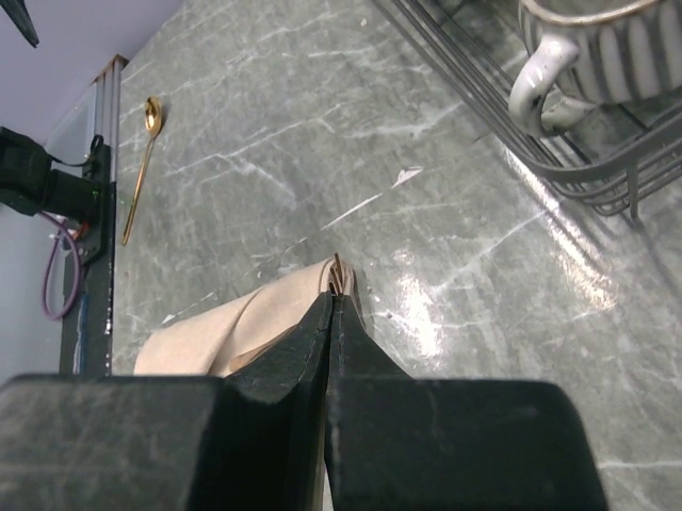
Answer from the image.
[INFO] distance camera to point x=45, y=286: 0.648 metres
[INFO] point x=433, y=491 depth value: 0.029 metres
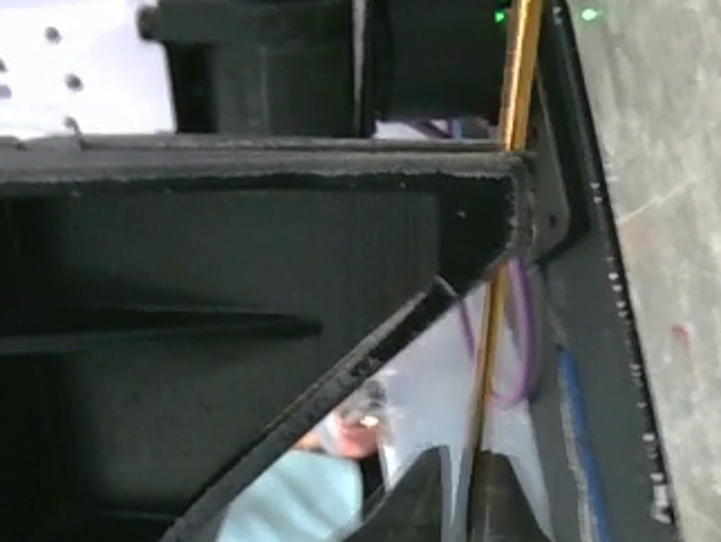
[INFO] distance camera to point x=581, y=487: 0.384 metres
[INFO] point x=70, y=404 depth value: 0.138 metres
